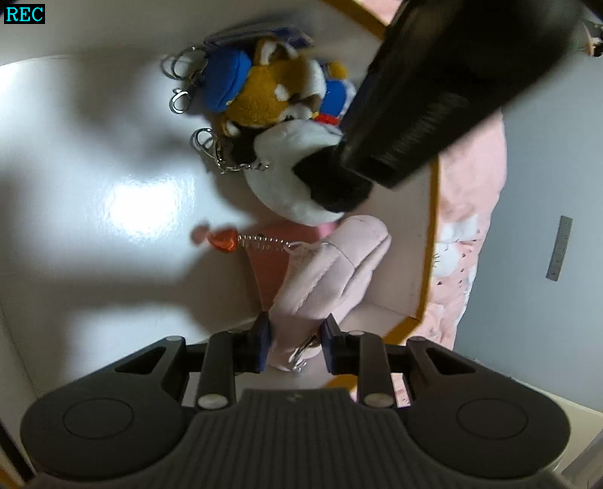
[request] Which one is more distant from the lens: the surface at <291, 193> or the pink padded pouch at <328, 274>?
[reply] The surface at <291, 193>, I'd say.
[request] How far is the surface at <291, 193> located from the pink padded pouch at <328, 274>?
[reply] I get 56 mm.
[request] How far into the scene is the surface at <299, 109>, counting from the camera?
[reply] 160 mm.
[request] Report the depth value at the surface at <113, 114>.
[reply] The surface at <113, 114> sits about 128 mm away.
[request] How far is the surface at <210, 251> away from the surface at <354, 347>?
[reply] It's about 140 mm.
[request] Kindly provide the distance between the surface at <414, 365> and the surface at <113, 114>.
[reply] roughly 194 mm
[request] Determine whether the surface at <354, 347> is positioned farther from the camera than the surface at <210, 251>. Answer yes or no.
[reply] No.
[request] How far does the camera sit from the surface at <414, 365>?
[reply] About 73 mm.
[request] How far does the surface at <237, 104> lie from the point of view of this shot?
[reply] That's 151 mm.
